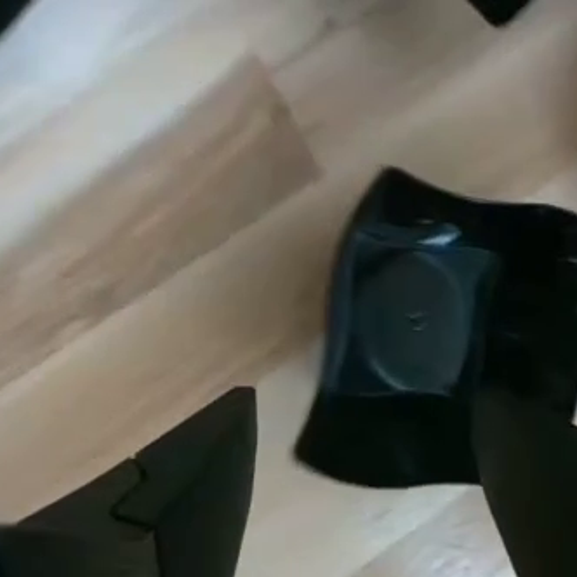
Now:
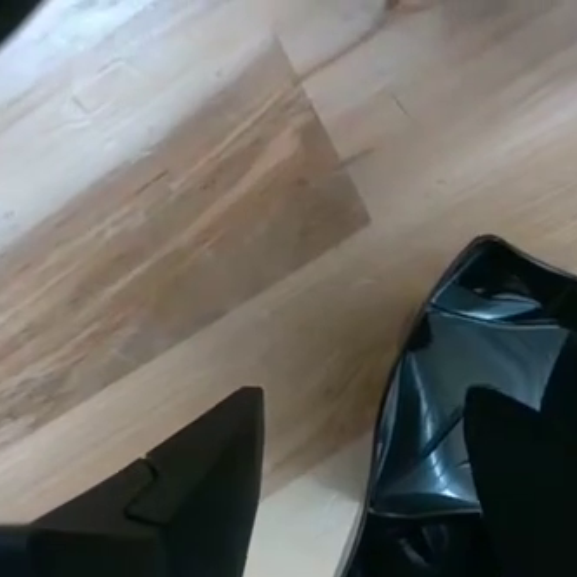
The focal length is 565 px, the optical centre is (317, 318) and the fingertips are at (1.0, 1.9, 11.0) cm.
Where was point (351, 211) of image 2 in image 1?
[312, 164]
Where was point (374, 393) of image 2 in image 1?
[327, 299]
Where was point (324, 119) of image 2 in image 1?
[287, 101]
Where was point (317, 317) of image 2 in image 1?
[293, 239]
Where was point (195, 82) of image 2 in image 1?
[199, 81]
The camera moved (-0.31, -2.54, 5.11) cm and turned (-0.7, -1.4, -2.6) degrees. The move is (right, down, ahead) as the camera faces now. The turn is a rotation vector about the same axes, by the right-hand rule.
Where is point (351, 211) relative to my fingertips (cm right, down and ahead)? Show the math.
Match in image 1: (312, 164)
Lens distortion: small
Corrected for the turn = (312, 164) rotated by (0.7, 1.4, 2.6) degrees = (333, 157)
Shift in y = 157 − 211 = -54 px
Pixels from centre = 157 − 318 = -161 px
Depth = (focal length × move down − pixels from centre × move ahead) / shift = (565 × (-2.54) − (-161) × 5.11) / (-54) = (-1435.1 − (-822.71)) / (-54) = -612.39 / (-54) = 11.3 cm
Right of the camera = (x − centre x) × depth / focal length = (351 − 317) × 11.3 / 565 = 0.7 cm
Down from the camera = (y − centre y) × depth / focal length = (211 − 318) × 11.3 / 565 = -2.1 cm
Offset = (right, down, depth) − fingertips = (0.7, -2.1, 11.3) − (1.0, 1.9, 11.0) = (-0.3, -4.0, 0.3) cm
Is that point where the fingertips would close? no
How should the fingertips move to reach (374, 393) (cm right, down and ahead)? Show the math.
Match in image 1: (327, 299)
Lens distortion: small
Corrected for the turn = (327, 299) rotated by (0.7, 1.4, 2.6) degrees = (342, 293)
Shift in y = 293 − 393 = -100 px
Pixels from centre = 293 − 318 = -25 px
Depth = (focal length × move down − pixels from centre × move ahead) / shift = (565 × (-2.54) − (-25) × 5.11) / (-100) = (-1435.1 − (-127.75)) / (-100) = -1307.35 / (-100) = 13.1 cm
Right of the camera = (x − centre x) × depth / focal length = (374 − 317) × 13.1 / 565 = 1.3 cm
Down from the camera = (y − centre y) × depth / focal length = (393 − 318) × 13.1 / 565 = 1.7 cm
Offset = (right, down, depth) − fingertips = (1.3, 1.7, 13.1) − (1.0, 1.9, 11.0) = (0.3, -0.2, 2.1) cm
Is that point where the fingertips would close? no
